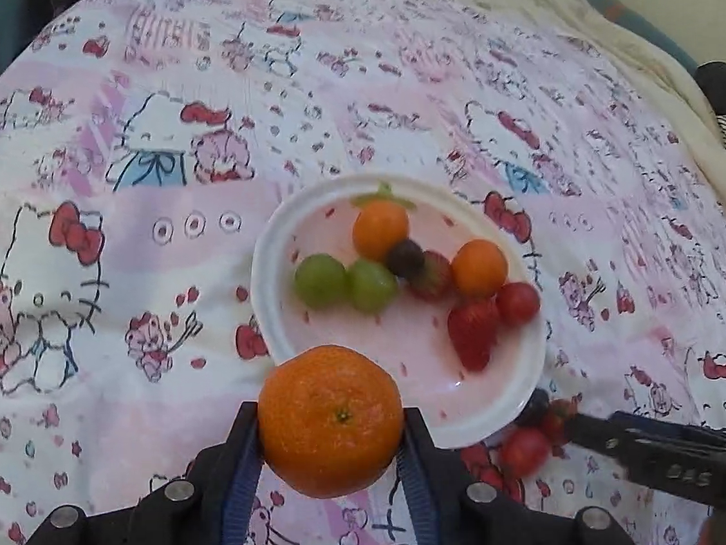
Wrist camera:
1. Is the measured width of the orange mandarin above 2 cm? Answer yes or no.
Yes.
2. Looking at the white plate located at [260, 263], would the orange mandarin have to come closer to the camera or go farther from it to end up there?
farther
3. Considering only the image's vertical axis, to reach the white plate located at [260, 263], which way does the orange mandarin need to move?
up
